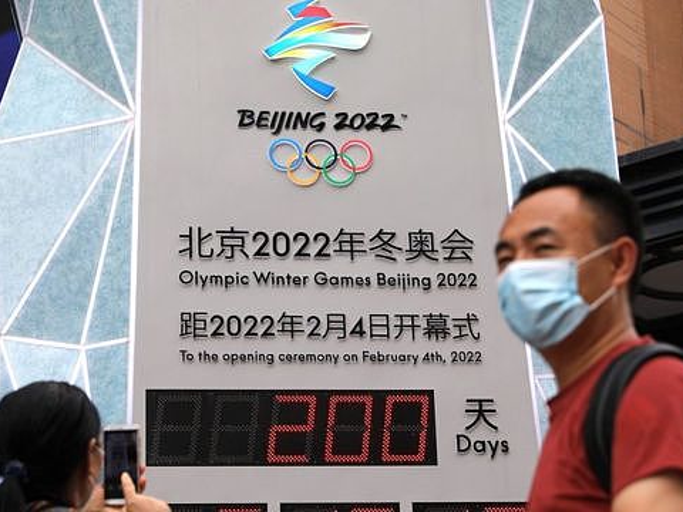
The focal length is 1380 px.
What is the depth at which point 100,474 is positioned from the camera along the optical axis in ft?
10.1

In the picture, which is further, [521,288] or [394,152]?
[394,152]

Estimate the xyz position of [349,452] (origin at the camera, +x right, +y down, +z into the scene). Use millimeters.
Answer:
(41, 1042, 7297)

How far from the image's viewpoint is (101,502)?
3104 mm

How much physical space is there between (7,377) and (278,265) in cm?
159

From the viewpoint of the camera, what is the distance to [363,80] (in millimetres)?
8000

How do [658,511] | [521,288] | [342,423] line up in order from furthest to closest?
[342,423]
[521,288]
[658,511]

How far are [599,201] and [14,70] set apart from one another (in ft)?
19.4

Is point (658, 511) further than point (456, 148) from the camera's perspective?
No

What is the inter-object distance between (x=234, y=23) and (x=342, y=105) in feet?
2.58

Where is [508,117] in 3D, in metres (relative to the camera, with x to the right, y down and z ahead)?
(0.96, -0.80, 7.95)

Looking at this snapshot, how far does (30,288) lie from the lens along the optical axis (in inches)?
299

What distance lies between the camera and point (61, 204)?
769 cm

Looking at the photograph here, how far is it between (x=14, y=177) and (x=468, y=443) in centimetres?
291

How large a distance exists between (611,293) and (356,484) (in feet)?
16.2

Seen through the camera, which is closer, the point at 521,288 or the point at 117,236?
the point at 521,288

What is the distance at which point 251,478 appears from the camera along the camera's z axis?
7210 mm

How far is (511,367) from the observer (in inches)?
298

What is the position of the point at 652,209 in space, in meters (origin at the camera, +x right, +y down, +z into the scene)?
(2.42, -0.36, 10.74)

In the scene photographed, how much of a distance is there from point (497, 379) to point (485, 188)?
42.8 inches

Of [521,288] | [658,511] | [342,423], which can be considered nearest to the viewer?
[658,511]

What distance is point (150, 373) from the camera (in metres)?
7.34

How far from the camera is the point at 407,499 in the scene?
729 cm
